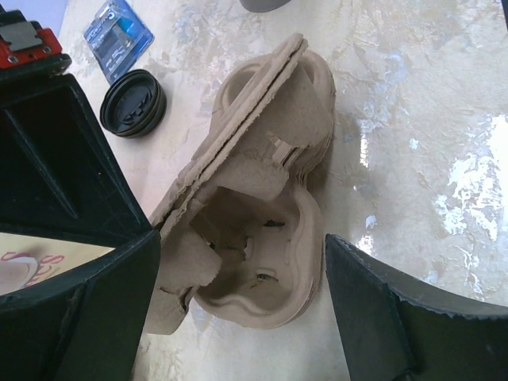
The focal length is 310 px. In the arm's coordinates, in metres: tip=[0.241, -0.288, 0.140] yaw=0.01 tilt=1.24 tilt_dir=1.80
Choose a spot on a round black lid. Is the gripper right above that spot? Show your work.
Round black lid: pixel (132, 107)
Where the gripper would land: (299, 259)
Gap right in the image ≈ -0.241 m
Gap up in the image ≈ 0.215 m
Image right, in the arm's axes = (cos(yaw), sin(yaw)) = (cos(0.01), sin(0.01)) = (1.000, 0.010)
Image up, in the arm's axes = (-sin(yaw), cos(yaw)) = (-0.010, 1.000)
Move = gap right × image right + gap up × image up = -0.241 × (1.000, 0.010) + 0.215 × (-0.010, 1.000) = (-0.243, 0.213) m
Target = tip + move = (0.241, -0.288) + (-0.243, 0.213) = (-0.002, -0.075) m
Distance to move = √((-0.243)² + 0.213²) = 0.323 m
Lined up (within 0.02 m)? 0.323 ≥ 0.02, so no
